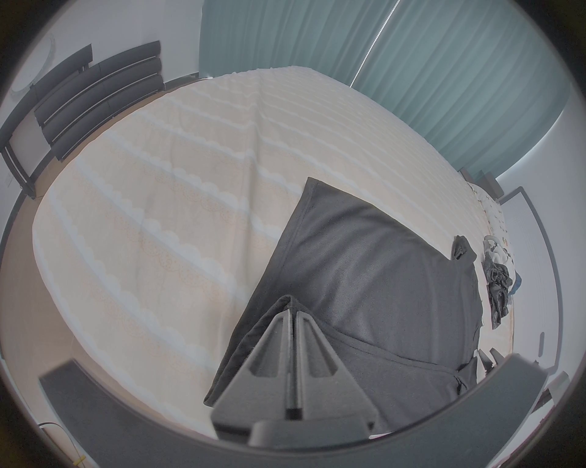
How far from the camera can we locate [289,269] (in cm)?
16.4

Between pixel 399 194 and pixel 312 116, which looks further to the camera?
pixel 312 116

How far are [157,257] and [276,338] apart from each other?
0.483 ft

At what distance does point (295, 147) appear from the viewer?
0.26 m

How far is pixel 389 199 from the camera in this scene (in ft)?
0.93

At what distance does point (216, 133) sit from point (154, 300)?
269 millimetres

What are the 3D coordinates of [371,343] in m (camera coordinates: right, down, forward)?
(0.094, 0.129, 0.150)

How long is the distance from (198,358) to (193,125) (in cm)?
35.3

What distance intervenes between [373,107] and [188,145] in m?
0.91

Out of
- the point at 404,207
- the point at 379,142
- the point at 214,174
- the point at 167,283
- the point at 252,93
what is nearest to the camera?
the point at 167,283

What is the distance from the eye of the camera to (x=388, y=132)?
0.49 metres

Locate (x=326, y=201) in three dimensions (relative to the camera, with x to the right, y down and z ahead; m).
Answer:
(0.048, -0.045, 0.214)

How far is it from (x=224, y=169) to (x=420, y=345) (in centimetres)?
38.8

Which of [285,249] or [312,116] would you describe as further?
[312,116]

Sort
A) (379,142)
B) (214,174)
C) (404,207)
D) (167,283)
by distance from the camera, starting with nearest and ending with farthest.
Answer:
(167,283)
(214,174)
(404,207)
(379,142)

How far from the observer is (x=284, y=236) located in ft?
0.60

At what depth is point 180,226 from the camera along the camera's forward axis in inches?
6.00

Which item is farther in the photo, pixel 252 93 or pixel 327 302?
pixel 252 93

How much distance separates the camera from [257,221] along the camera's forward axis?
18.3 cm

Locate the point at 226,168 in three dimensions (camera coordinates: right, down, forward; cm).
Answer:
(-9.2, -9.3, 20.4)

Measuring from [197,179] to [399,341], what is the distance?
13.63 inches

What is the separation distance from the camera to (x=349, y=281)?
17.5cm

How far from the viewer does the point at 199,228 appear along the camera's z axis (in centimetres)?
15.8
